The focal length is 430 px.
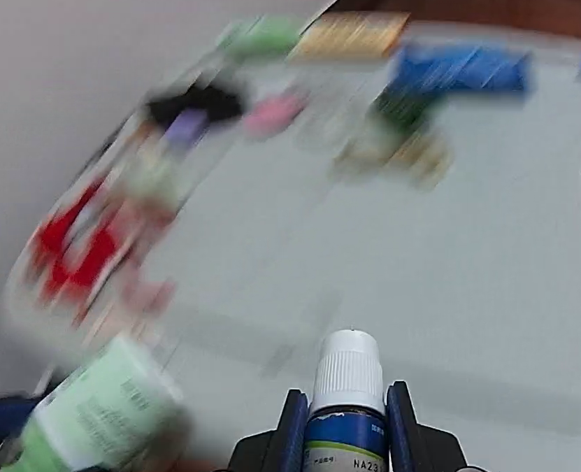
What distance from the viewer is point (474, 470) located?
0.070 meters

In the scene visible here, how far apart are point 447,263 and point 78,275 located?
0.277 meters

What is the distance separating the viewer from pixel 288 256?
28.2cm

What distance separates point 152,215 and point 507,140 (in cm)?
28.2

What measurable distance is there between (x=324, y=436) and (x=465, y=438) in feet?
0.380

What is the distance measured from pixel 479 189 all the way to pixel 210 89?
0.917ft

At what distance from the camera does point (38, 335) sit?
0.998ft

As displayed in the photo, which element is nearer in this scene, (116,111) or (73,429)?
(73,429)

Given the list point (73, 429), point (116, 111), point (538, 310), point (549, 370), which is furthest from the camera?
point (116, 111)

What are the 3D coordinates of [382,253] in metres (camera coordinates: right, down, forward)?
(0.056, 0.010, 0.262)

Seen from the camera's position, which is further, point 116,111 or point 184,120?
point 116,111

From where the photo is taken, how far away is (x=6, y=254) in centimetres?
55.8

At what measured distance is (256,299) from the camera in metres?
0.266

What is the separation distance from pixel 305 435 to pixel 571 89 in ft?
1.248

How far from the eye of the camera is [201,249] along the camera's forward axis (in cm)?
30.9

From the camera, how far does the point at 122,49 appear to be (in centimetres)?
68.3

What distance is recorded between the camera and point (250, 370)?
9.22 inches

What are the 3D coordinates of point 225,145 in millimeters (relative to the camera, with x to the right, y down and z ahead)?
(-61, -84, 392)

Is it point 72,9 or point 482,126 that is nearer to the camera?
point 482,126

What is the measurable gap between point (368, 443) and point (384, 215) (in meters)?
0.202

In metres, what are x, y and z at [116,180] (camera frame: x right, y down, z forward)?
(-0.145, -0.049, 0.336)

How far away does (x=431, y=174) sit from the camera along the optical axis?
0.967ft

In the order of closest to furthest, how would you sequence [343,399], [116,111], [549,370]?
[343,399] < [549,370] < [116,111]
